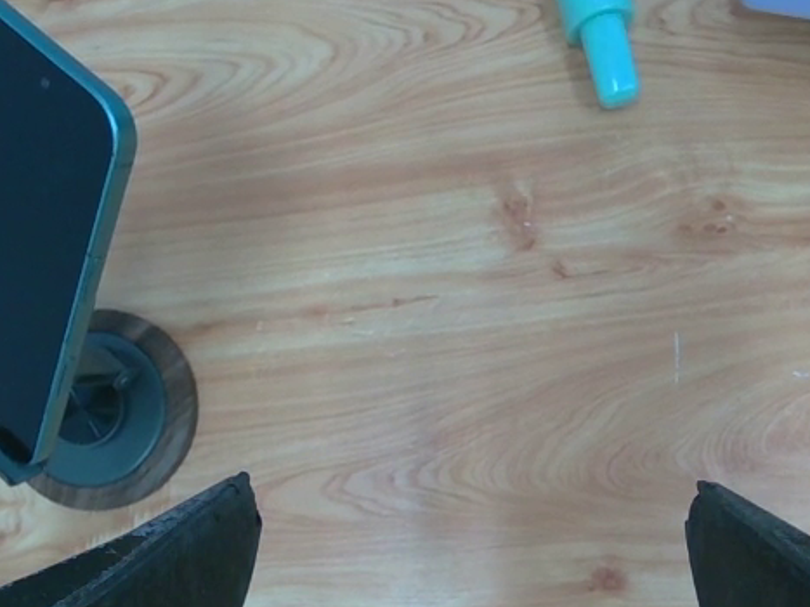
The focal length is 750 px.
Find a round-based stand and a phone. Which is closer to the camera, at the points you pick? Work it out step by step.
Round-based stand: pixel (130, 422), depth ≈ 33.9 cm
Phone: pixel (28, 122), depth ≈ 20.6 cm
Comparison: 20.6 < 33.9
Answer: phone
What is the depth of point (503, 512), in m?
0.338
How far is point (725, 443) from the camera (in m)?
0.335
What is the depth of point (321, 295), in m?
0.350
